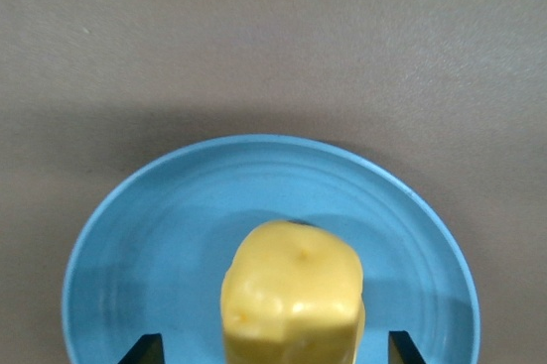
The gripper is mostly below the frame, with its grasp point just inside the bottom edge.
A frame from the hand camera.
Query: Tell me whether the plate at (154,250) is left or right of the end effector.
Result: left
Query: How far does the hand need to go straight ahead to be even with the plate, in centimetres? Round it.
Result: 3cm
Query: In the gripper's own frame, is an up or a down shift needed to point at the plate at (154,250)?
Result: up
